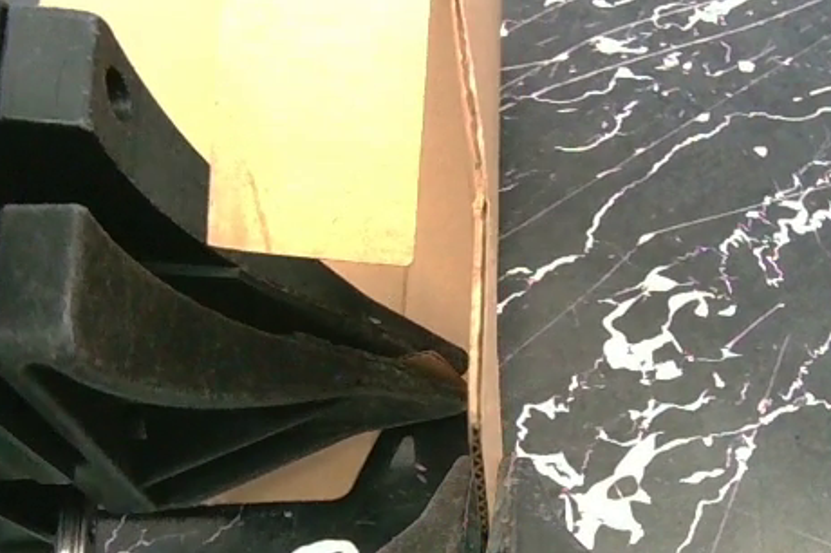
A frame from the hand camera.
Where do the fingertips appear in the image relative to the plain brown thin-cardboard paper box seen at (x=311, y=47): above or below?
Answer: below
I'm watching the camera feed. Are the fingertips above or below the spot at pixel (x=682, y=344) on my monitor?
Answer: below
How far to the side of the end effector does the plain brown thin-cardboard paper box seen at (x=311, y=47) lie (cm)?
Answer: 2.8 cm left
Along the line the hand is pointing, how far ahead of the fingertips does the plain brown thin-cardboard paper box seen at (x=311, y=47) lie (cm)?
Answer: 4.2 cm
